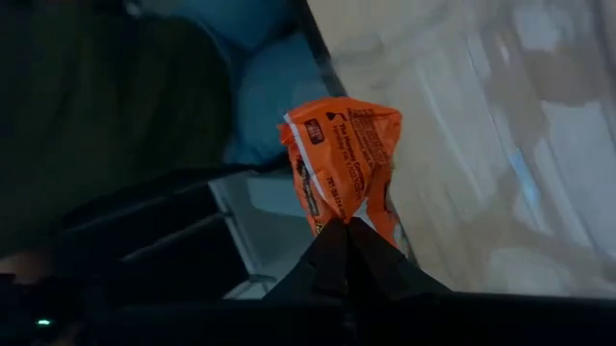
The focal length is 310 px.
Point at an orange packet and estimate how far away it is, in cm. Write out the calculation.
Position in the image: (341, 130)
Edges: (336, 216), (341, 97)
Apparent span = √((341 − 336)² + (216 − 97)²) = 119 px
Real span ≈ 4.1 cm
Distance = focal length × real span / apparent span = 310 × 4.1 / 119 = 10.7 cm
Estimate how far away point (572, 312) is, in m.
0.035
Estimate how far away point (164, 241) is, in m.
1.966
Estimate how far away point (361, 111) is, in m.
0.109
